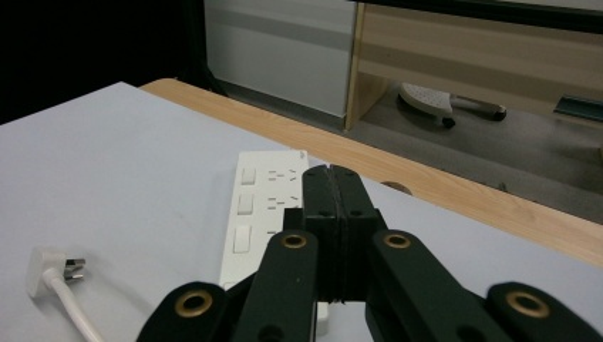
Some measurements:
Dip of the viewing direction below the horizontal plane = 38 degrees
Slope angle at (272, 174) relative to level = 1 degree
